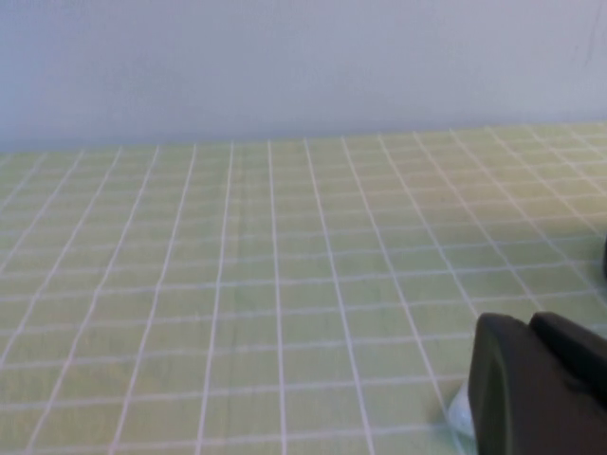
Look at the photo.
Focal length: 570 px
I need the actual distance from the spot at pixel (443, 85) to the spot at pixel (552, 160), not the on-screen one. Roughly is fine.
About 17 cm.
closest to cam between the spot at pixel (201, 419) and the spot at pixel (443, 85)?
The spot at pixel (201, 419).
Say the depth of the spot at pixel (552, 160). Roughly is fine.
About 65 cm.
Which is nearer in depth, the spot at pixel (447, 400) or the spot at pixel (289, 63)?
The spot at pixel (447, 400).
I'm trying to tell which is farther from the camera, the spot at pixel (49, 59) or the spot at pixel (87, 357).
The spot at pixel (49, 59).
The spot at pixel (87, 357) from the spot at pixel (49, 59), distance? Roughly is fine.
About 44 cm.
